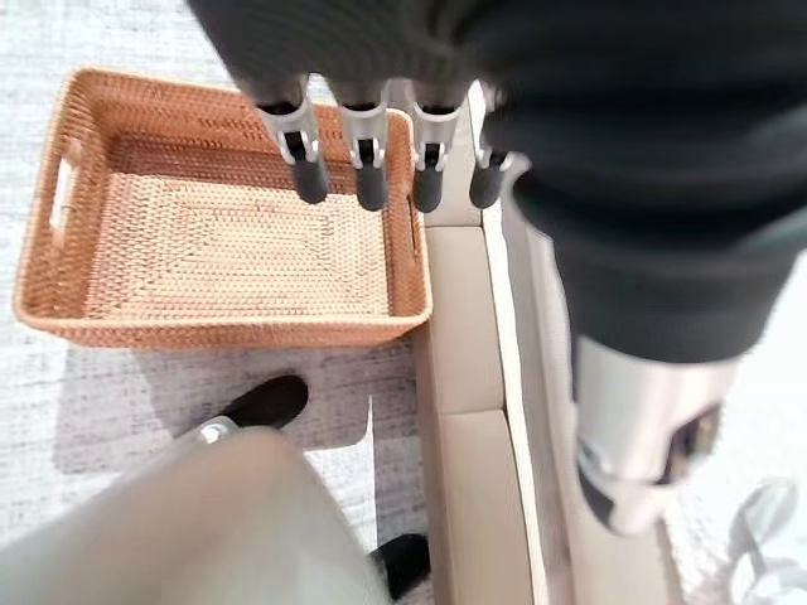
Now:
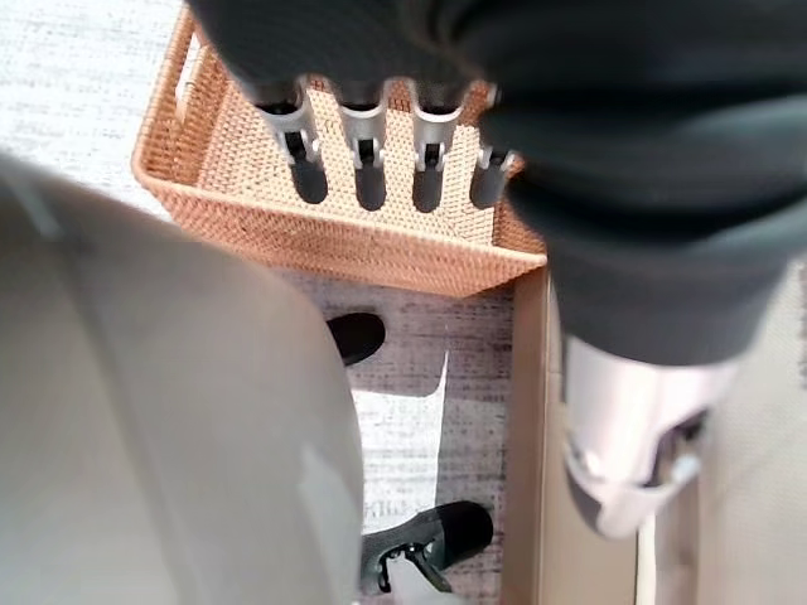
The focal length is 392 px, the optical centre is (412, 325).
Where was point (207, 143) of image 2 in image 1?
[93, 252]
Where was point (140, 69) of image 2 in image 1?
[17, 176]
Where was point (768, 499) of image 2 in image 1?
hidden
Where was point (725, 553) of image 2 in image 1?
[590, 549]
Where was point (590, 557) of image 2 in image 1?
[500, 571]
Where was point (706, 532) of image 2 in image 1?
[575, 533]
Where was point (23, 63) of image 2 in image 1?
out of view
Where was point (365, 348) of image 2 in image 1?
[290, 410]
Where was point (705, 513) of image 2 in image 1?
[572, 517]
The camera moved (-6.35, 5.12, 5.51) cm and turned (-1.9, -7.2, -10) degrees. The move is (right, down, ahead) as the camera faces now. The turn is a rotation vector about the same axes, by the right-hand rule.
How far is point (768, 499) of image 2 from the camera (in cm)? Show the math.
Match in image 1: hidden, so can't triangulate
Depth: about 27.6 cm
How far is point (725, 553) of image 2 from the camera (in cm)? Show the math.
Match in image 1: (590, 549)
Lens distortion: small
With the camera's turn undone = (590, 549) rotated by (1.9, 7.2, 10) degrees = (605, 578)
Parallax in x = 605 - 725 = -120 px
Pixels from centre = 605 - 412 = 193 px
Depth = (focal length * move right - pixels from centre * move ahead) / parallax = (392 * (-6.35) - 193 * 5.51) / (-120) = (-2489.2 - 1063.43) / (-120) = -3552.63 / (-120) = 29.6 cm
